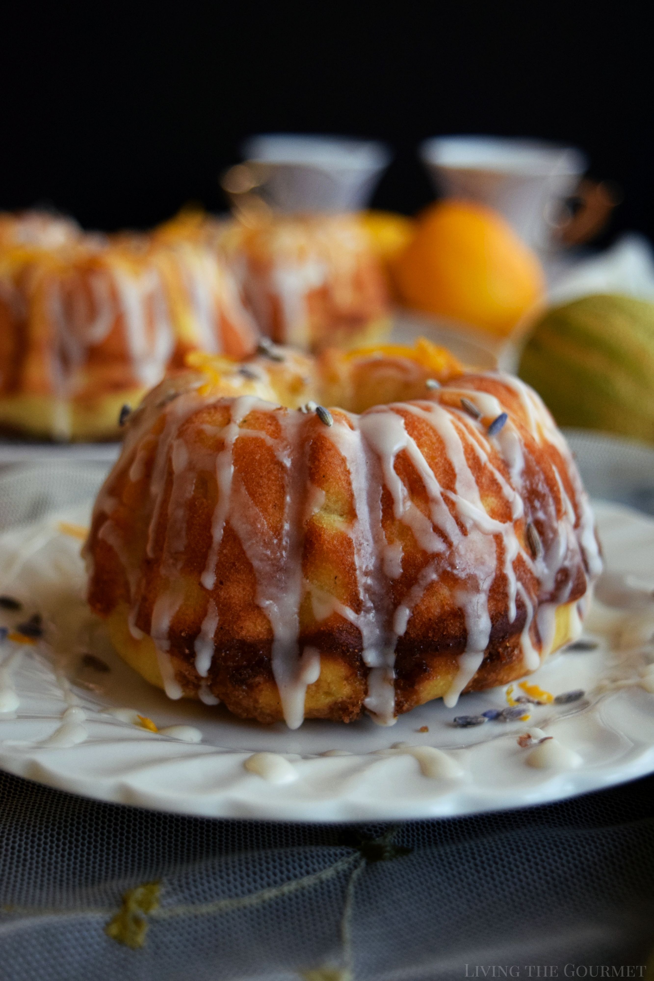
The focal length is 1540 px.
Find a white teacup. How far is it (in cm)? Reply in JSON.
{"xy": [508, 178], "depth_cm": 69.7}
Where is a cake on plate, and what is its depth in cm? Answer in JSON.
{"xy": [340, 533], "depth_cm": 33.4}
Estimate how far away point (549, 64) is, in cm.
98.2
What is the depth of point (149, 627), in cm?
34.1
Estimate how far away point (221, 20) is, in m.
0.979
